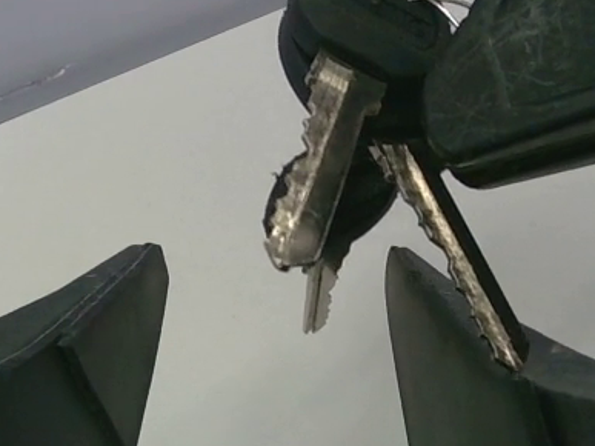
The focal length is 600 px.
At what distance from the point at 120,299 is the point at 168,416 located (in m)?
0.199

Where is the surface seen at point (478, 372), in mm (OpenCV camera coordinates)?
(23, 19, 77)

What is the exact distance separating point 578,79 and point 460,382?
0.042 meters

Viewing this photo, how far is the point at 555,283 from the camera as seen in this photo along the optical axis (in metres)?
0.336

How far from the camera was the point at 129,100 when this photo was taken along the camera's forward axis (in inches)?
20.27

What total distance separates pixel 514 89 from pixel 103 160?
413 mm

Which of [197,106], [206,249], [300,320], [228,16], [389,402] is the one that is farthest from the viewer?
[228,16]

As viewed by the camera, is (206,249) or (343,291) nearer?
(343,291)

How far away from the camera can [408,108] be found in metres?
0.085

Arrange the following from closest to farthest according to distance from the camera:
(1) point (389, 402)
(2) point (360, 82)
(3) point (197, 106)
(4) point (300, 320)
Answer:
(2) point (360, 82) < (1) point (389, 402) < (4) point (300, 320) < (3) point (197, 106)

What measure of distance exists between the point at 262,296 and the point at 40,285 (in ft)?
0.447

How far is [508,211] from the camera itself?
38.1 cm

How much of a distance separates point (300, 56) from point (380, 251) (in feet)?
0.929

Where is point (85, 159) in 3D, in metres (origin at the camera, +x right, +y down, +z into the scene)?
(-0.162, -0.049, 0.456)

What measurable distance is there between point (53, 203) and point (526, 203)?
1.047 feet

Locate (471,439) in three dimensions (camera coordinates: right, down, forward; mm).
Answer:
(21, 27, 76)

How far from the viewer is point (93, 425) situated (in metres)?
0.100

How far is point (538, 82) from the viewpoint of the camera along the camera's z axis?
0.079 m

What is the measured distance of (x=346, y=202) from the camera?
0.094 meters

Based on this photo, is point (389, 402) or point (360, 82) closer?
point (360, 82)

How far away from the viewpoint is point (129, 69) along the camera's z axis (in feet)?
1.884

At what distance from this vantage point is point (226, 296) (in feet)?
1.136

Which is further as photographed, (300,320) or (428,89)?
(300,320)
